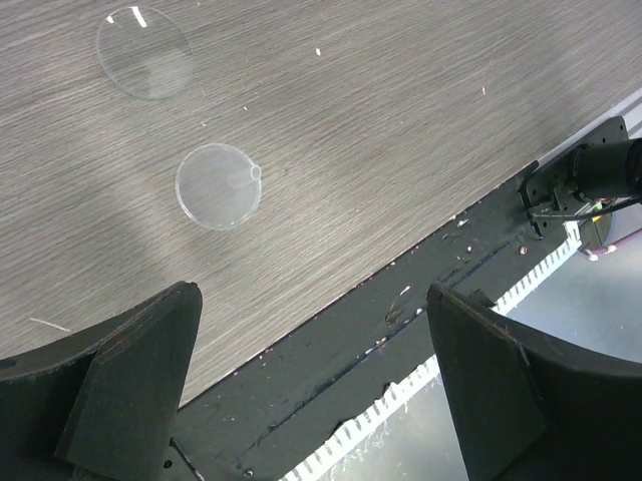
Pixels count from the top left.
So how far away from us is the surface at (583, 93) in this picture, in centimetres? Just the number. 46.8
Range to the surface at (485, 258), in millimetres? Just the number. 413
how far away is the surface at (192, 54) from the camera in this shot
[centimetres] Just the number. 28.0
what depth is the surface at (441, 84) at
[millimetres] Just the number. 377
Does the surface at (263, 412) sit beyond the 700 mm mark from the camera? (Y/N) N
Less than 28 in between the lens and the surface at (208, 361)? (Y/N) Y
